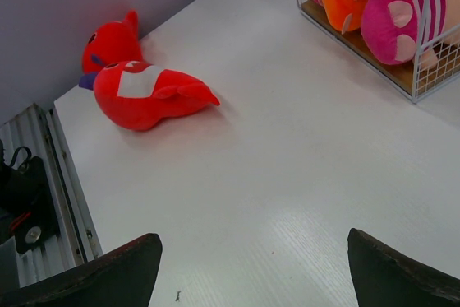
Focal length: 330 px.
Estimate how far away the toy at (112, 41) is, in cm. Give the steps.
Real size ≈ 9.9 cm
Edge pixels: (85, 49), (137, 35)
Size in the image = sqrt((137 - 85)^2 + (49 - 35)^2) = 54 px
Distance from the camera = focal length * real size / size in the image = 330 * 9.9 / 54 = 60.5 cm
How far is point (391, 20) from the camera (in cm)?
34.9
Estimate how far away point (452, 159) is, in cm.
35.6
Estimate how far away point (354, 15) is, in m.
0.417
